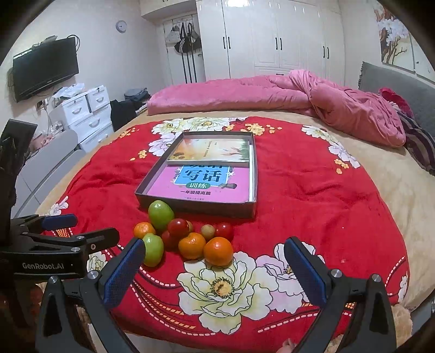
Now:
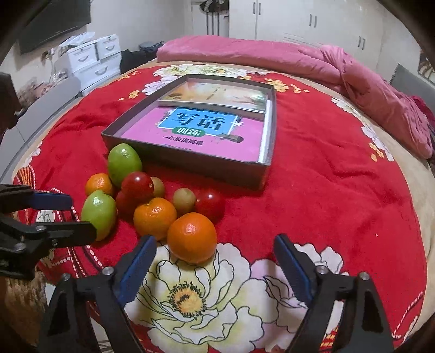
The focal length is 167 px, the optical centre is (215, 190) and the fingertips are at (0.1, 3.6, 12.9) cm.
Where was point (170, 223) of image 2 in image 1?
[203, 246]
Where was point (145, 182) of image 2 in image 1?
[184, 224]
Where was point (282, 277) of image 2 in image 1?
[276, 263]
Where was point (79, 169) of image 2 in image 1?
[116, 219]
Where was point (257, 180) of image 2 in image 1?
[250, 212]
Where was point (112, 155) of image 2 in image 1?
[152, 209]
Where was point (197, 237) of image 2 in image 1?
[223, 249]
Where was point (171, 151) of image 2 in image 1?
[191, 202]
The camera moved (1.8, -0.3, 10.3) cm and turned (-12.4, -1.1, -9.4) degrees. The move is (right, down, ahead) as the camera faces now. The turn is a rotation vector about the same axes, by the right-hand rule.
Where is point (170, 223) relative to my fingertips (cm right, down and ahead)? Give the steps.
In image 1: (203, 246)
Lens distortion: small
With the camera's turn undone = (203, 246) rotated by (12.4, 1.1, 9.4) degrees = (201, 206)
Shift in x = 201 - 170 = 31 px
Pixels from centre = 201 - 215 = -14 px
Depth = (focal length * move right - pixels from centre * move ahead) / shift = (167 * 1.8 - (-14) * 10.3) / 31 = (300.6 - (-144.2)) / 31 = 444.8 / 31 = 14.3 cm
Right of the camera ≈ -4.0 cm
Down from the camera ≈ 3.0 cm
Offset = (right, down, depth) - fingertips = (-4.0, 3.0, 14.3) - (0.1, 3.6, 12.9) = (-4.1, -0.6, 1.4) cm
Between the fingers? no
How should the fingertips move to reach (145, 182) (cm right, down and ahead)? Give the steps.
In image 1: (184, 224)
Lens distortion: small
With the camera's turn undone = (184, 224) rotated by (12.4, 1.1, 9.4) degrees = (186, 182)
Shift in x = 186 - 145 = 41 px
Pixels from centre = 186 - 215 = -29 px
Depth = (focal length * move right - pixels from centre * move ahead) / shift = (167 * 1.8 - (-29) * 10.3) / 41 = (300.6 - (-298.7)) / 41 = 599.3 / 41 = 14.6 cm
Right of the camera ≈ -6.5 cm
Down from the camera ≈ -0.7 cm
Offset = (right, down, depth) - fingertips = (-6.5, -0.7, 14.6) - (0.1, 3.6, 12.9) = (-6.6, -4.3, 1.7) cm
Between the fingers? no
